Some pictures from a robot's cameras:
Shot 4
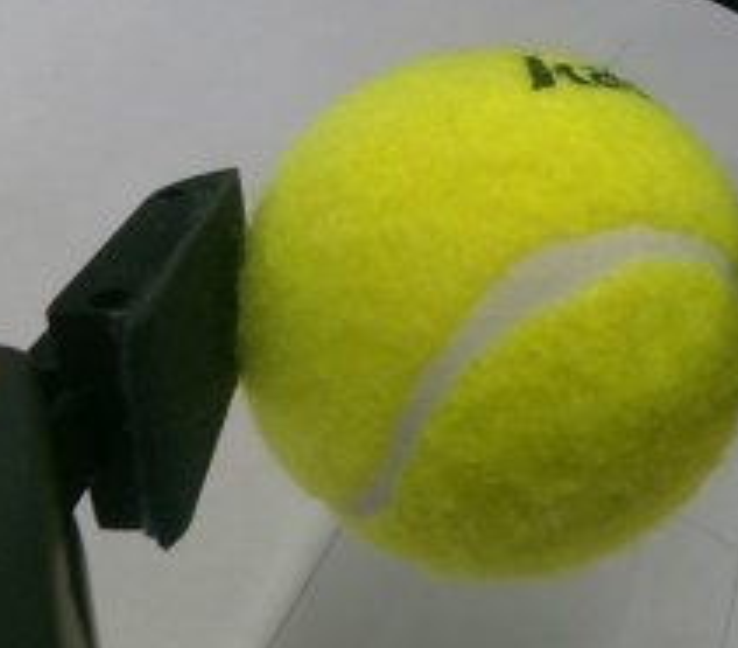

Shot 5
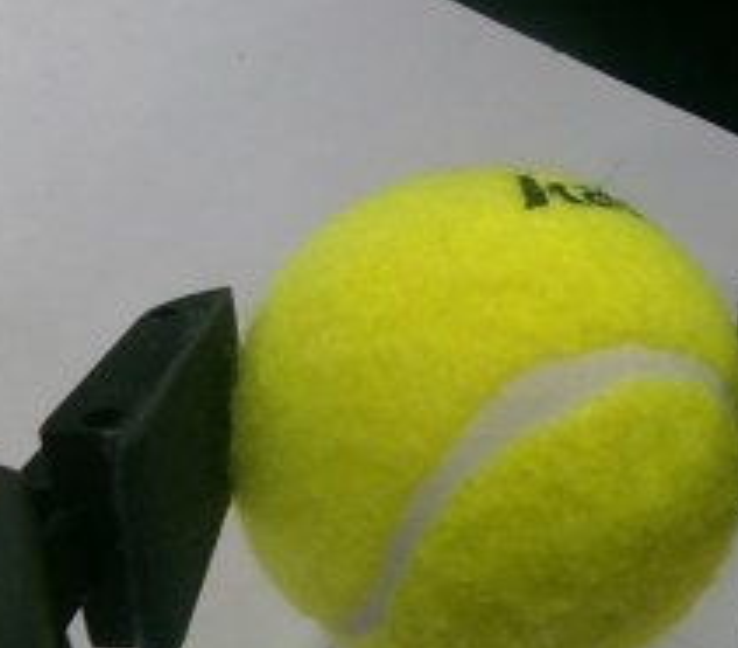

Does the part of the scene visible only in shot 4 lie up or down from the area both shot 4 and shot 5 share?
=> Down.
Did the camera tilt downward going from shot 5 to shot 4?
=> Yes.
